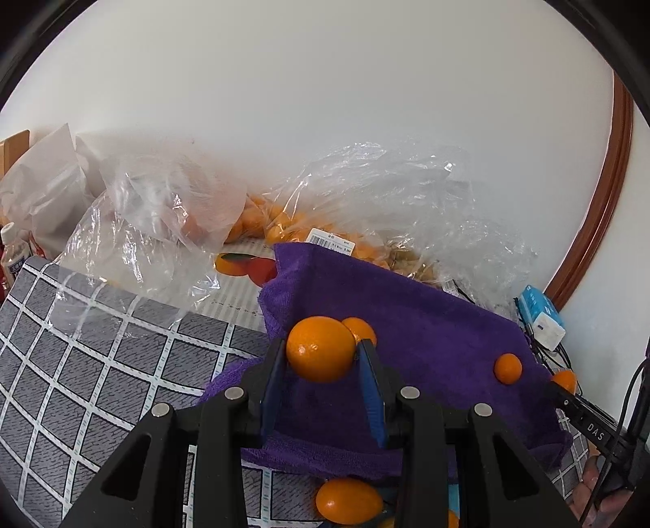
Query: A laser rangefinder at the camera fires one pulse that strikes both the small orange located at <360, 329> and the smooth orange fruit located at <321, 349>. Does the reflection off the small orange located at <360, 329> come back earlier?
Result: no
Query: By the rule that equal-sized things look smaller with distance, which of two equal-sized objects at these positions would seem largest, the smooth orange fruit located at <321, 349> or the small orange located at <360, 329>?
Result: the smooth orange fruit
